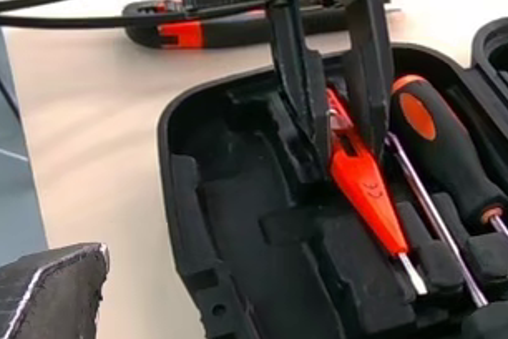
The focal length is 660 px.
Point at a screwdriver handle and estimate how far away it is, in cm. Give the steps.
Location: (434, 137)
Endpoints: (421, 168), (467, 133)
Size in pixels = sqrt((467 - 421)^2 + (168 - 133)^2) = 58 px
Actual size: about 2.4 cm
Depth = focal length * actual size / size in pixels = 660 * 2.4 / 58 = 27.3 cm
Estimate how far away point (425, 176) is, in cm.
27.1
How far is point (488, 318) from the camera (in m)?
0.218
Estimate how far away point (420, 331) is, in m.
0.227
